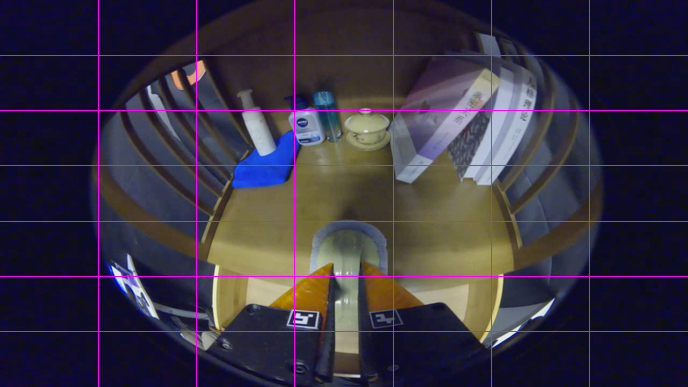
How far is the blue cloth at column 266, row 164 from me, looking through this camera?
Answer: Roughly 31.9 centimeters from the viewpoint.
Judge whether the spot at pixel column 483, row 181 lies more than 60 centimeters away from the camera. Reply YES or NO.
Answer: NO
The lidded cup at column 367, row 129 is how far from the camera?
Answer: 28.0 centimeters, roughly.
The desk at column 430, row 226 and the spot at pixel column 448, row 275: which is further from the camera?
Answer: That's the desk at column 430, row 226.
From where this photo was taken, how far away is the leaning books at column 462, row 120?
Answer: The camera is 15.6 centimeters from the leaning books at column 462, row 120.
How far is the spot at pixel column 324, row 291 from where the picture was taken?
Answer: 8.8 centimeters.
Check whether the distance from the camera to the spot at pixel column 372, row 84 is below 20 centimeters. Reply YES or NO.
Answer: NO
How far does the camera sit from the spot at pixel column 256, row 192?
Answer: Looks like 30.7 centimeters.
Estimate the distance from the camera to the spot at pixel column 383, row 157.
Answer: Roughly 31.9 centimeters from the viewpoint.
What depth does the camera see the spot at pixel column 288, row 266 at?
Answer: That's 21.8 centimeters.
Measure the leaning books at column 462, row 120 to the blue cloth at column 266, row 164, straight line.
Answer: About 34.8 centimeters, straight-line.
